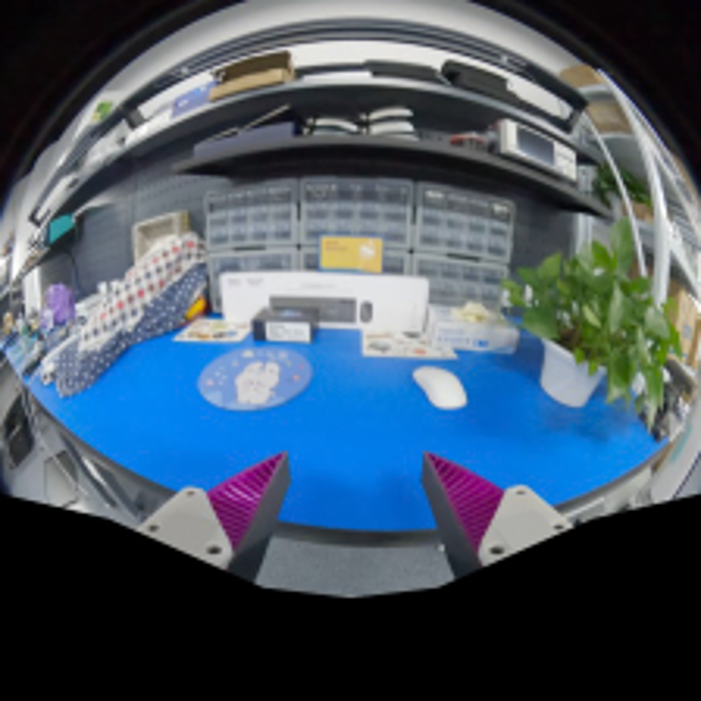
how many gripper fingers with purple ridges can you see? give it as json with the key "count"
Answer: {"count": 2}
Determine the distance from the pale pot at 571,373 to the blue mat at 330,424. [mm]
Answer: 432 millimetres
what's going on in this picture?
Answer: a two-fingered gripper is facing a bright blue tabletop with a computer mouse, a round mat, some boxes and a leafy potted plant, with drawers and shelves behind.
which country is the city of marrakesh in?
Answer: morocco
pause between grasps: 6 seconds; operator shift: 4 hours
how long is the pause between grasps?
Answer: 6 seconds
Please compute the straight-line distance between the counter at 345,439 and the white mouse at 439,386. [mm]
Answer: 180 millimetres
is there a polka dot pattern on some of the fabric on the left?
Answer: yes, some of the fabric on the left has polka dots.
Which of the two, the white mouse at 439,386 or the counter at 345,439, is further from the camera?
Answer: the white mouse
Say the depth of the pale pot at 571,373. [mm]
Answer: 373 millimetres
